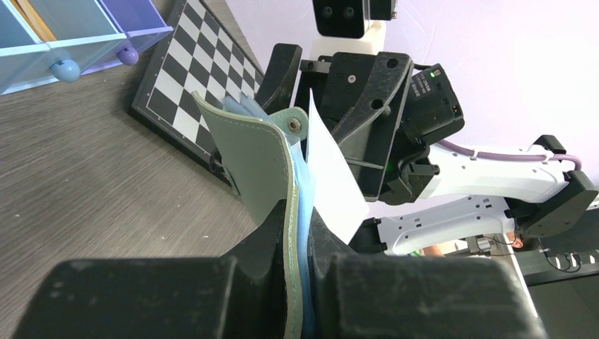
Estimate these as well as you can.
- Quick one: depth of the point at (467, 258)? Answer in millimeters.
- 34 millimeters
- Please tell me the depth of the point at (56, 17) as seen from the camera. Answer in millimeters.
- 265 millimeters
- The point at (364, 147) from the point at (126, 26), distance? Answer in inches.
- 11.5 inches
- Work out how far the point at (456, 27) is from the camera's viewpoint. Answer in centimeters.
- 63.9 centimeters
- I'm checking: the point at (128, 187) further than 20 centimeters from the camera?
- yes
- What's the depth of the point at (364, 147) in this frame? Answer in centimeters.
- 20.7 centimeters
